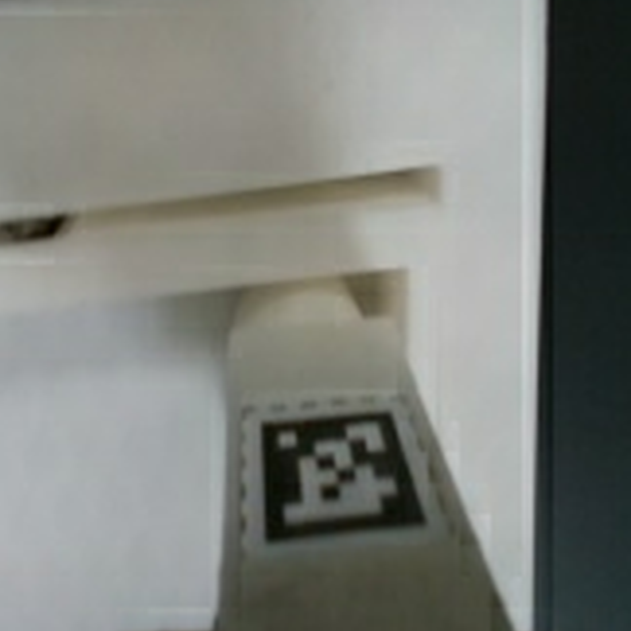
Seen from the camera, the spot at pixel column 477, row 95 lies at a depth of 0.111 meters.
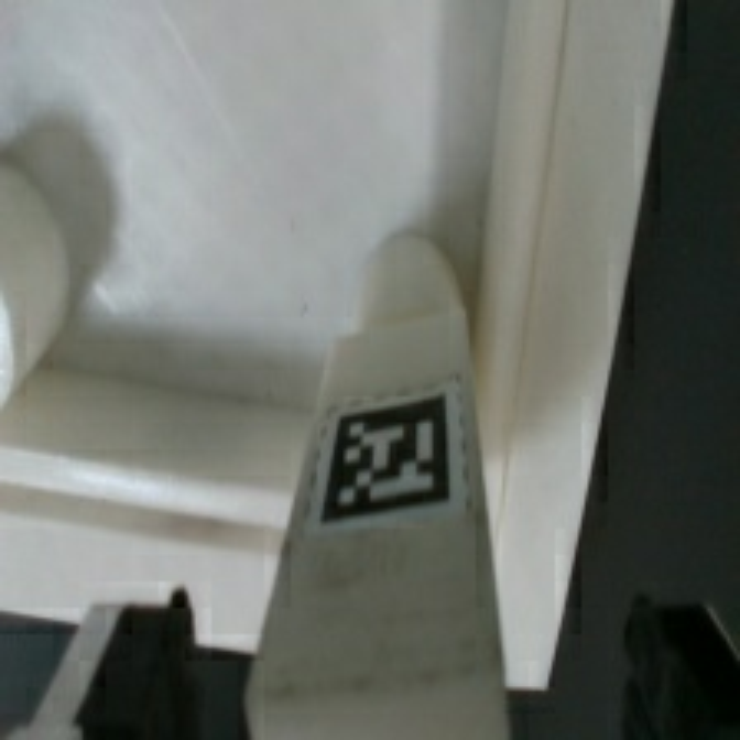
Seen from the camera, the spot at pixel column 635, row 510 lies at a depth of 0.166 meters.
